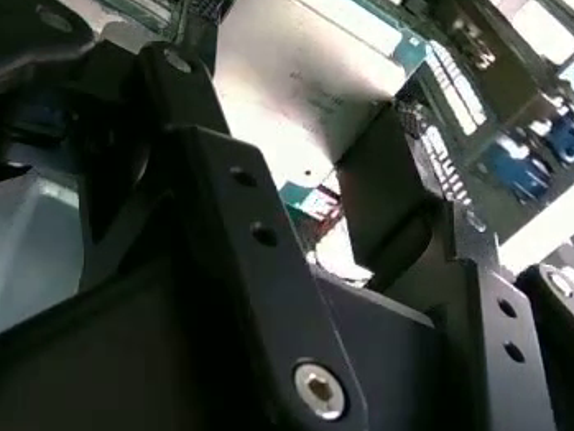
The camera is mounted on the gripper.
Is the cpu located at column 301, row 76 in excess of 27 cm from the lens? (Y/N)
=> N
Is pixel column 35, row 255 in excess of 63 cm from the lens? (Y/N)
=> N
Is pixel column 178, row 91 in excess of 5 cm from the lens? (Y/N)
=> Y
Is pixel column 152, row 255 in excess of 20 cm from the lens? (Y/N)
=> N
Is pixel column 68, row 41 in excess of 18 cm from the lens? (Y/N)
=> N
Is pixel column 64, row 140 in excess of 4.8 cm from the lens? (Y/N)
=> Y
